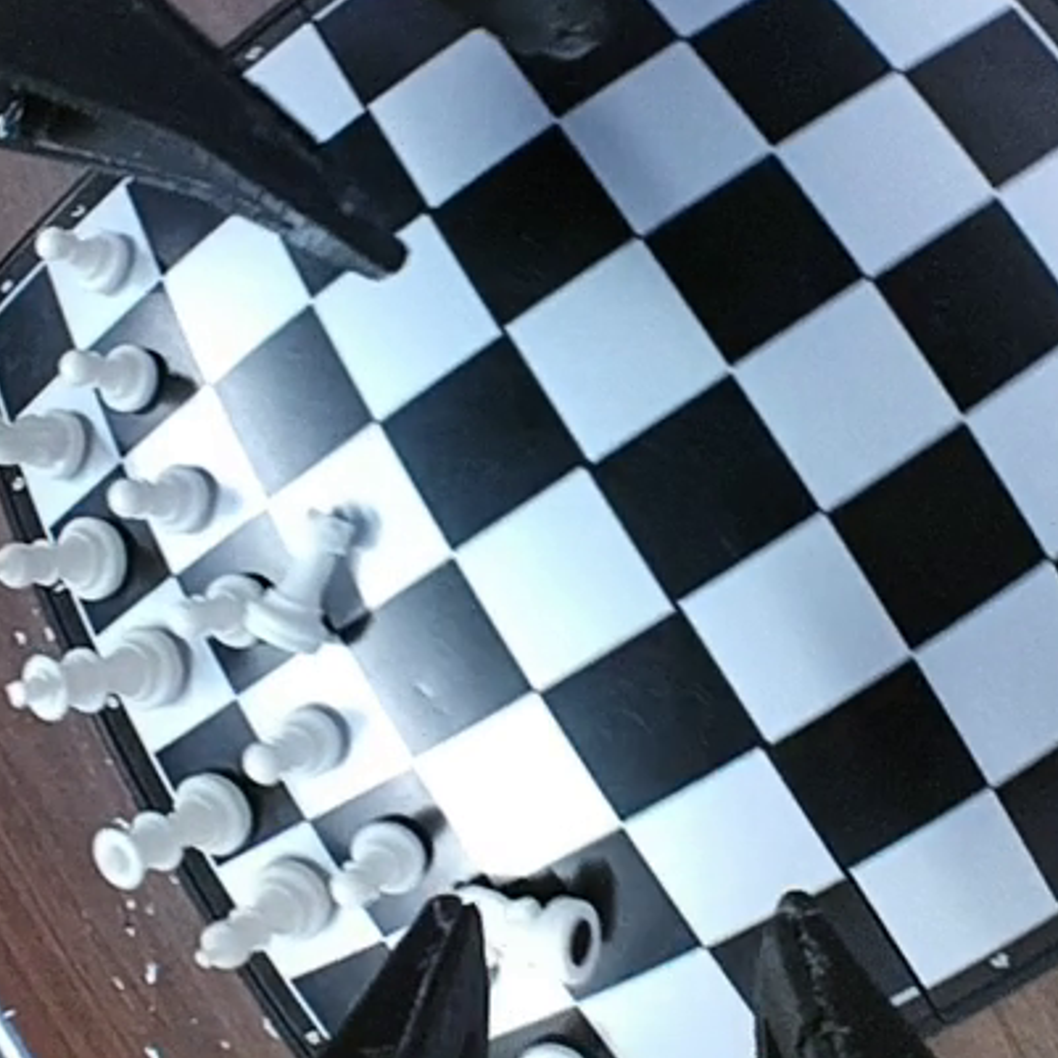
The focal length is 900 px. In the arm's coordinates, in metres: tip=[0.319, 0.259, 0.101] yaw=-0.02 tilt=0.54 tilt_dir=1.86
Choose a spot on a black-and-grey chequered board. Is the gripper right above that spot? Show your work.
Black-and-grey chequered board: at (869, 489)
Where the gripper would land: (686, 778)
Error right in the picture ≈ 0.035 m
Error up in the picture ≈ 0.055 m
Picture right, in the arm's axes = (cos(yaw), sin(yaw)) = (cos(-0.02), sin(-0.02)) = (1.000, -0.020)
Picture up, in the arm's axes = (-sin(yaw), cos(yaw)) = (0.020, 1.000)
Move = error right * picture right + error up * picture up = 0.035 * (1.000, -0.020) + 0.055 * (0.020, 1.000) = (0.036, 0.054) m
New position = tip + move = (0.319, 0.259) + (0.036, 0.054) = (0.355, 0.313) m
Length of the move = sqrt(0.036^2 + 0.054^2) = 0.065 m
Lined up (within 0.02 m)? 0.065 >= 0.02, so no
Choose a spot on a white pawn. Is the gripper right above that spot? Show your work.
White pawn: at (212, 819)
Where the gripper would land: (686, 778)
Error right in the picture ≈ -0.103 m
Error up in the picture ≈ -0.015 m
Picture right, in the arm's axes = (cos(yaw), sin(yaw)) = (cos(-0.02), sin(-0.02)) = (1.000, -0.020)
Picture up, in the arm's axes = (-sin(yaw), cos(yaw)) = (0.020, 1.000)
Move = error right * picture right + error up * picture up = -0.103 * (1.000, -0.020) + (-0.015) * (0.020, 1.000) = (-0.103, -0.013) m
New position = tip + move = (0.319, 0.259) + (-0.103, -0.013) = (0.216, 0.246) m
Length of the move = sqrt((-0.103)^2 + (-0.013)^2) = 0.104 m
Lined up (within 0.02 m)? 0.104 >= 0.02, so no
